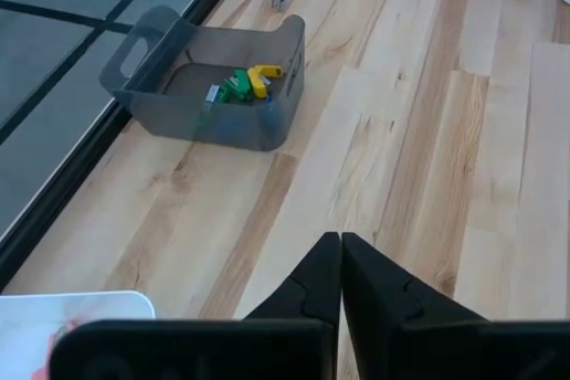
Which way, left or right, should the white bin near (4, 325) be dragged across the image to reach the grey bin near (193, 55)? right
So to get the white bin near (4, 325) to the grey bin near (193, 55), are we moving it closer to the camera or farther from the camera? farther
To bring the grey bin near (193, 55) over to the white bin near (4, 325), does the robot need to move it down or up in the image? down
